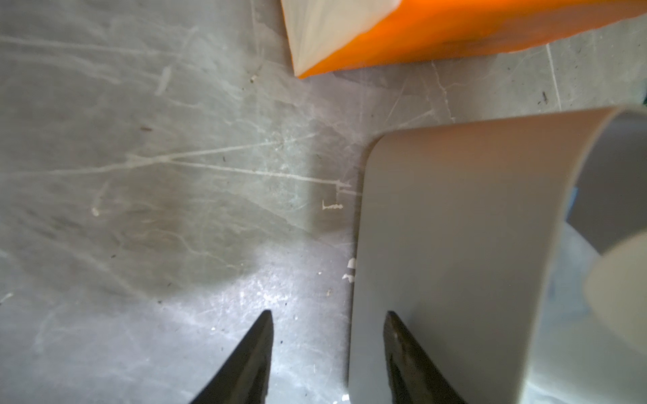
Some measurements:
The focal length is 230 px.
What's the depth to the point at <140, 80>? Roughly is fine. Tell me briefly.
The camera is separated from the point at <140, 80> by 8 centimeters.
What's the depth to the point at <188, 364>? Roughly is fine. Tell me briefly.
The camera is separated from the point at <188, 364> by 11 centimeters.
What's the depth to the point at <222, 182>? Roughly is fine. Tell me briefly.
The camera is separated from the point at <222, 182> by 10 centimeters.
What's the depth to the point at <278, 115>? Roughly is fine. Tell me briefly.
The camera is separated from the point at <278, 115> by 11 centimeters.
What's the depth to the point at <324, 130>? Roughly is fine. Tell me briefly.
The camera is separated from the point at <324, 130> by 12 centimeters.
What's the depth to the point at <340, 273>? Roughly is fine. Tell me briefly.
The camera is separated from the point at <340, 273> by 14 centimeters.
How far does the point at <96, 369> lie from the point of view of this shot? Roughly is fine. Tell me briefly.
Along the camera's viewing axis, the point at <96, 369> is 9 centimeters out.
